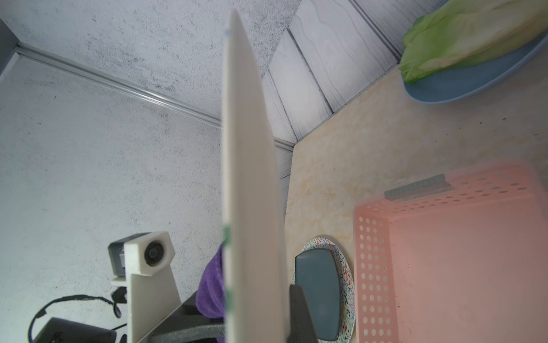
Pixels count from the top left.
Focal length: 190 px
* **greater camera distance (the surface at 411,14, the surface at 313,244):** The surface at 313,244.
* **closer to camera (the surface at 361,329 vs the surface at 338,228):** The surface at 361,329.
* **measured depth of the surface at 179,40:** 18.8 in.
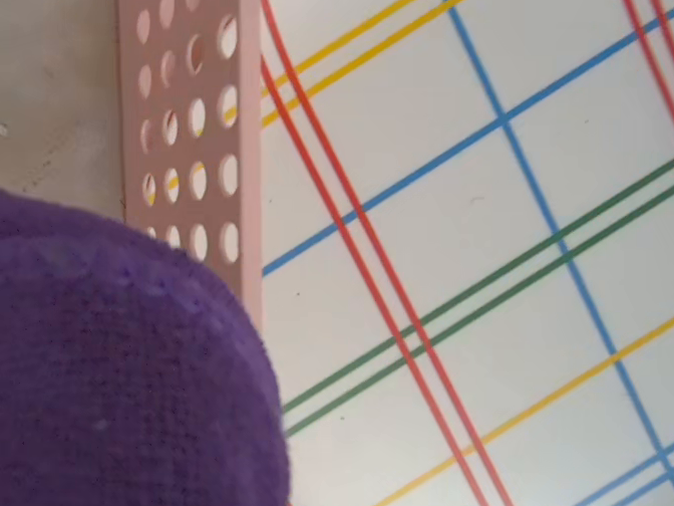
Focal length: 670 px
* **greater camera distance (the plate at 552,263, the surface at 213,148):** The plate at 552,263.
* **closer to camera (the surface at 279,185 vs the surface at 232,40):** The surface at 232,40.
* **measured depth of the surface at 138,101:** 7.6 in.
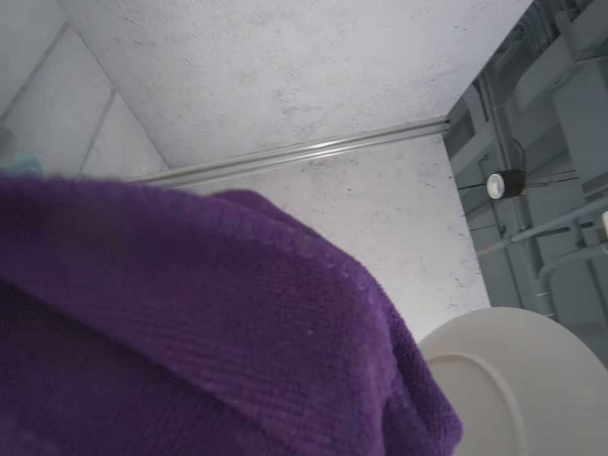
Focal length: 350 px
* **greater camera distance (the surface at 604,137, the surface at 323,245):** The surface at 604,137.
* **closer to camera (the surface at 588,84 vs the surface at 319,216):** The surface at 319,216.
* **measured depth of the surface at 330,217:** 32.5 in.
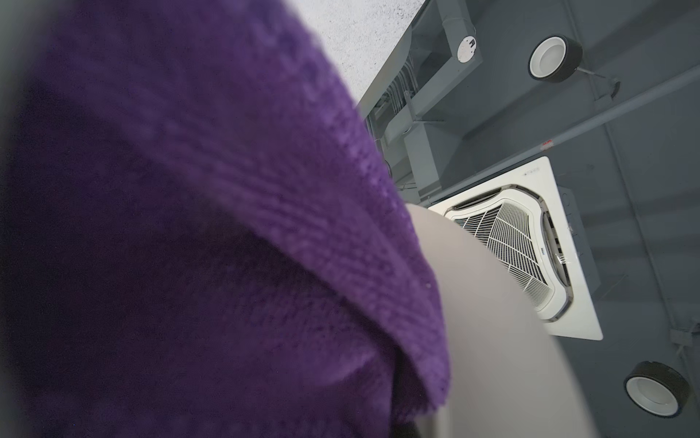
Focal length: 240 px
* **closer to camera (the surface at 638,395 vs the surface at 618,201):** The surface at 638,395.
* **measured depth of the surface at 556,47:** 38.6 in.
